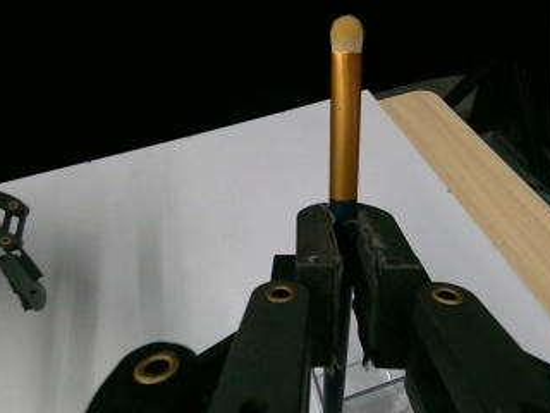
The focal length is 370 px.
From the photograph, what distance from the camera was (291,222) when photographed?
14.92 inches

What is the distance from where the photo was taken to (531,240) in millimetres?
356

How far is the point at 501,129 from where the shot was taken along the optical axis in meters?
1.35

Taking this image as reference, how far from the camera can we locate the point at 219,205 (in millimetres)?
405

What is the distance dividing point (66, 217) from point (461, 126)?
0.48 m

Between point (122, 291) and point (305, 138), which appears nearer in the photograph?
point (122, 291)

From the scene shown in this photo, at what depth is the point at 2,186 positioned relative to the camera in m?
0.46

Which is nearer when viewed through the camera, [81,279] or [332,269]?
[332,269]

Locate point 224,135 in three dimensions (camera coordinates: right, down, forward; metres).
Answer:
(-0.062, -0.089, 0.474)

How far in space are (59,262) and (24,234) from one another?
2.48 inches

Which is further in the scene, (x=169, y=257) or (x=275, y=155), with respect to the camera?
(x=275, y=155)

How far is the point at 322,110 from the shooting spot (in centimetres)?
48.5

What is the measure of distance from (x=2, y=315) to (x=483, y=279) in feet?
1.42

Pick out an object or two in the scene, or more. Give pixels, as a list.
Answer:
- brush [348, 121]

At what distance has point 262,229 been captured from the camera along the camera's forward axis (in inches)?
14.91

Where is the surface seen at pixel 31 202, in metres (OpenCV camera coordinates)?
(-0.271, -0.005, 0.438)

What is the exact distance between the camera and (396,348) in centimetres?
7.2

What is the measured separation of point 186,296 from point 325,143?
234 mm
